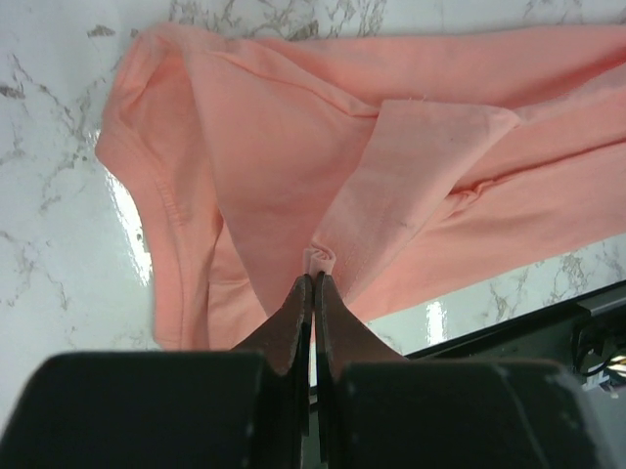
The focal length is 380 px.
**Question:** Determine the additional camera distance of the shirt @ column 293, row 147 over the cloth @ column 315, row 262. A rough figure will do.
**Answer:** 126 mm

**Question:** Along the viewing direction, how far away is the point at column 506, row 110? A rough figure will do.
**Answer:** 296 mm

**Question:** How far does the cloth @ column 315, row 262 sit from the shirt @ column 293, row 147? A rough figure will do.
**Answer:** 148 mm

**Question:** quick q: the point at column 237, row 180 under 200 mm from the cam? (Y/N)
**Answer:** N

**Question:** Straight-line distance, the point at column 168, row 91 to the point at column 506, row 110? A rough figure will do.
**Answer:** 248 mm

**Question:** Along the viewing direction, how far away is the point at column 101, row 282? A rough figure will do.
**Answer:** 272 mm

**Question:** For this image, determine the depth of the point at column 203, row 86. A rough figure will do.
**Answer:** 240 mm

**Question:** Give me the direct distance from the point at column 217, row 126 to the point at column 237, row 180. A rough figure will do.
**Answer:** 39 mm

